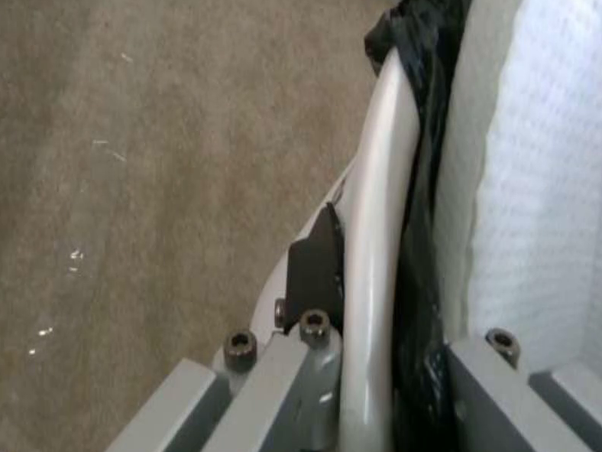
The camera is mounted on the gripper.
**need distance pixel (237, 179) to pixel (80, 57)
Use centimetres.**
28.1 cm.

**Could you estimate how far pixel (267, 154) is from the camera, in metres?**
0.643 m.

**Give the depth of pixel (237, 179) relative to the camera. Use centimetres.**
60.7 cm.

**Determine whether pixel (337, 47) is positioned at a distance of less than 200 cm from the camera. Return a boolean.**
True

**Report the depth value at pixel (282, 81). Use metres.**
0.716 m.

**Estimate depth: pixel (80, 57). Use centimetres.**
59.1 cm.

